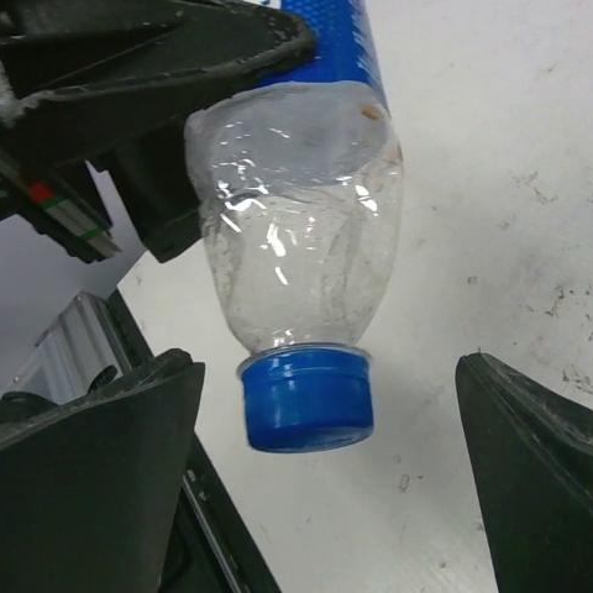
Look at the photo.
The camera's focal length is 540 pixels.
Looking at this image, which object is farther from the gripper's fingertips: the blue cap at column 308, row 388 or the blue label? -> the blue label
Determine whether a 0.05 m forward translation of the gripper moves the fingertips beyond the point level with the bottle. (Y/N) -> Y
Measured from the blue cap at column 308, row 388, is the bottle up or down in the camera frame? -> up
